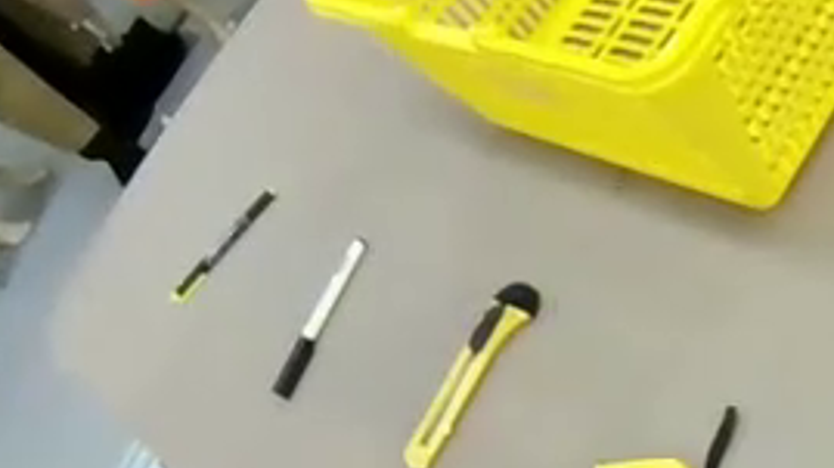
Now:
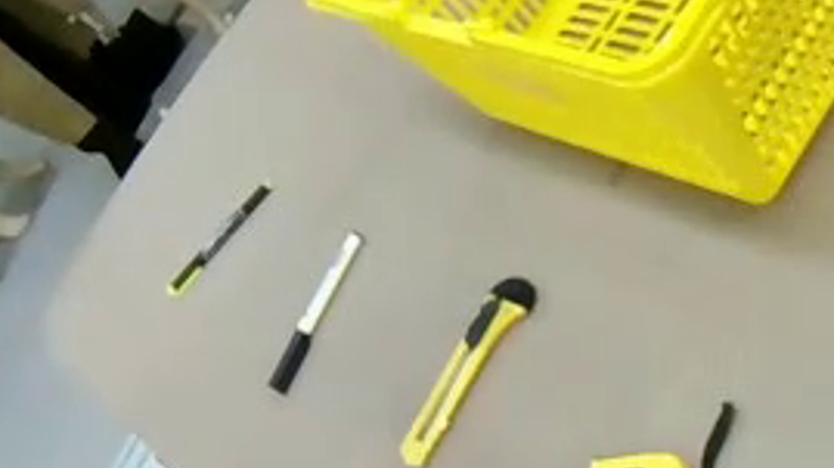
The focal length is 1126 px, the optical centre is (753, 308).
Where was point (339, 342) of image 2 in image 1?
[343, 348]
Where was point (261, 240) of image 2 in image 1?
[265, 246]
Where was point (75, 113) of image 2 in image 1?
[78, 120]
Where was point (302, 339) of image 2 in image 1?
[306, 345]
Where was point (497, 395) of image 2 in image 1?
[501, 400]
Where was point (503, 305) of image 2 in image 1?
[507, 310]
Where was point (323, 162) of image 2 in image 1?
[327, 169]
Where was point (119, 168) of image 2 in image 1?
[122, 176]
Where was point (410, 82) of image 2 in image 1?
[414, 88]
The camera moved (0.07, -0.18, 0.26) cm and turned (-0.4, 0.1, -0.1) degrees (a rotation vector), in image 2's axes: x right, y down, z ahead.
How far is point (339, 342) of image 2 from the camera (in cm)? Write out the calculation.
Match in image 1: (343, 348)
Lens distortion: too large to triangulate
Depth ~ 80.1 cm
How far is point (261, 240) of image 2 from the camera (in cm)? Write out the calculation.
Match in image 1: (265, 246)
Lens distortion: too large to triangulate
Depth ~ 89.6 cm
